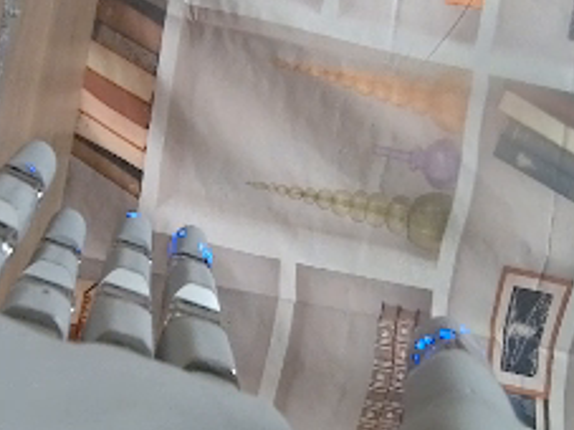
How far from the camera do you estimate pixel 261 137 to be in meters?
0.558

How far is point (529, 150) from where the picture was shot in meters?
0.615

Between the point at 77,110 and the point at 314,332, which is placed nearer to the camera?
the point at 77,110

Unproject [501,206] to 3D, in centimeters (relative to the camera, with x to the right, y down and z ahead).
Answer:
(20.8, -0.8, 61.2)

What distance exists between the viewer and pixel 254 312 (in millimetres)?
553

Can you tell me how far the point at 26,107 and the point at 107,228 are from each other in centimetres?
20.9

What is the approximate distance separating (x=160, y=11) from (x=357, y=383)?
0.388 meters

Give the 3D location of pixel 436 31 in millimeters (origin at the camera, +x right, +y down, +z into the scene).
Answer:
(141, -167, 588)

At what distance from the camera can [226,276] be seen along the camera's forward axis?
0.547 meters

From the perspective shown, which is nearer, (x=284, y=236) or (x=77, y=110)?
(x=77, y=110)

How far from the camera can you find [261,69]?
55.2 centimetres

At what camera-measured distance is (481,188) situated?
0.606m

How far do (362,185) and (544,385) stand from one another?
0.895 ft

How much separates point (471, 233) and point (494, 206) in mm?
34

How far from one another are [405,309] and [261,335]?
151mm

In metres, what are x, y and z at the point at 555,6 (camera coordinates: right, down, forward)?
(0.259, -0.192, 0.614)

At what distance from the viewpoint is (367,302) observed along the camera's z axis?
0.588 metres

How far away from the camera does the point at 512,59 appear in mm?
607

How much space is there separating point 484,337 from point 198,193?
324 mm

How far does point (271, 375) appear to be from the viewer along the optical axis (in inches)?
22.14
